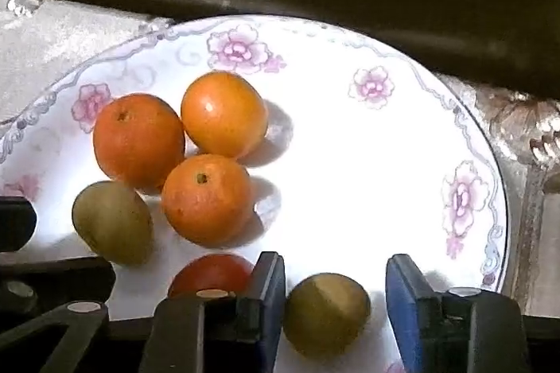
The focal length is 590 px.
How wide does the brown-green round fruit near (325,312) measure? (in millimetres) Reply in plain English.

Edge to edge, the brown-green round fruit near (325,312) spans 19 mm.

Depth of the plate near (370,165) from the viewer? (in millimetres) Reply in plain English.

Looking through the camera, the plate near (370,165) is about 213 mm away.

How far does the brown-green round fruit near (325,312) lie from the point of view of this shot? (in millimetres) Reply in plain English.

The depth of the brown-green round fruit near (325,312) is 131 mm.

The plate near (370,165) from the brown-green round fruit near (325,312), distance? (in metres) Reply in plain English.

The distance of the plate near (370,165) from the brown-green round fruit near (325,312) is about 0.09 m.

